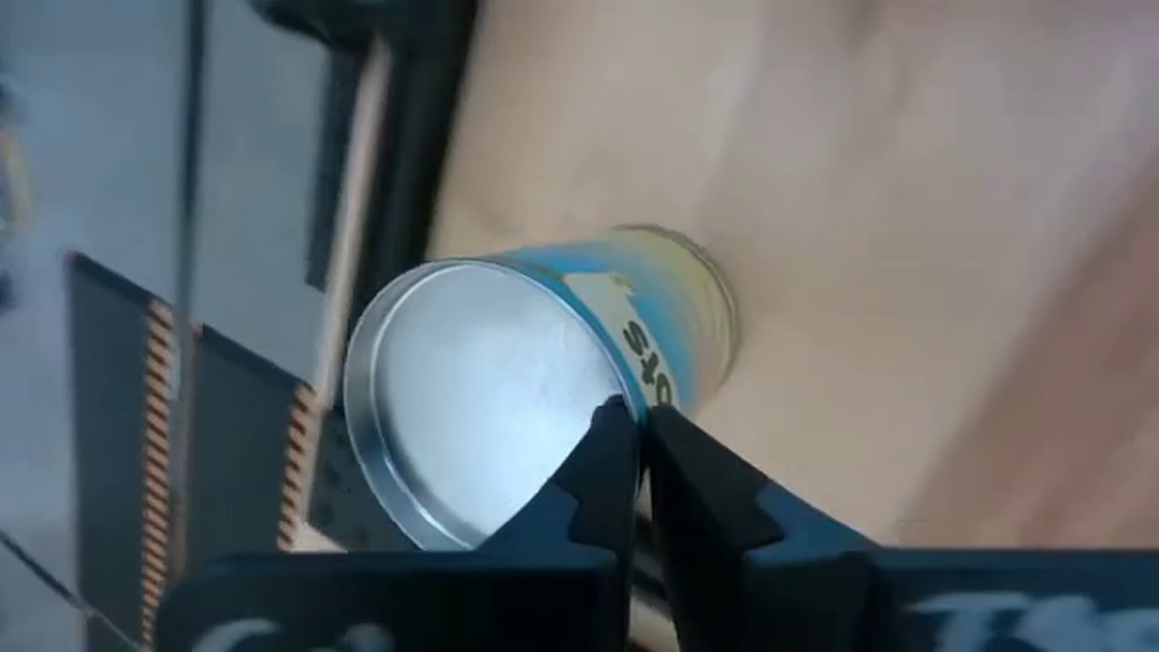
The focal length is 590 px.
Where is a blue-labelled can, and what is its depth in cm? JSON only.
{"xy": [504, 337], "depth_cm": 12.2}
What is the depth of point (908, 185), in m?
0.161
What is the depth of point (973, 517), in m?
0.171
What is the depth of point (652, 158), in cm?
18.9
